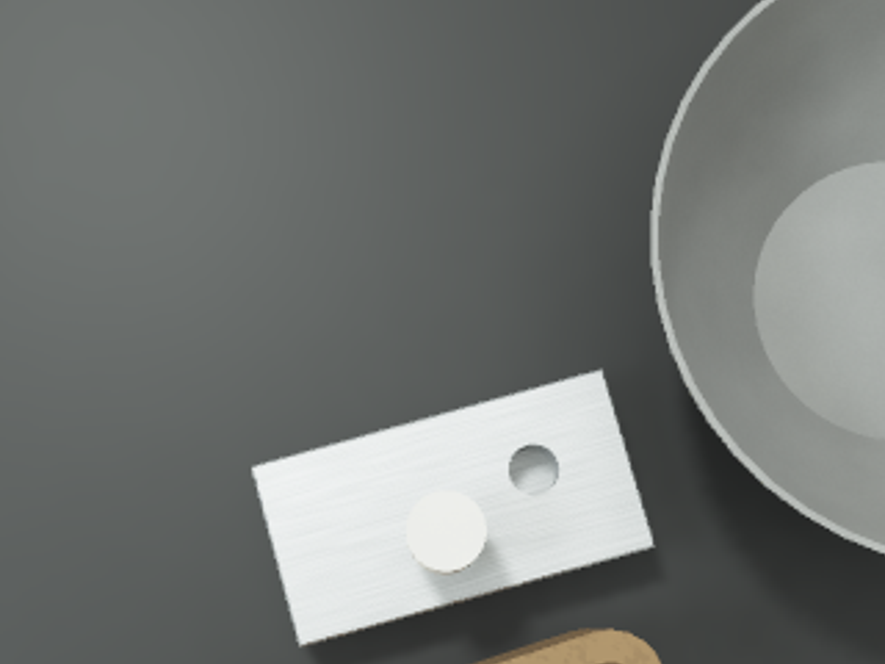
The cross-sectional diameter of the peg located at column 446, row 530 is 1.6 centimetres.
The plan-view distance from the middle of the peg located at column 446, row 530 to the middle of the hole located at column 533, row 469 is 2.4 centimetres.
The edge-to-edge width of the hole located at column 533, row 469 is 1.1 centimetres.
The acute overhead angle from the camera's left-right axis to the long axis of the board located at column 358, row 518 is 16°.
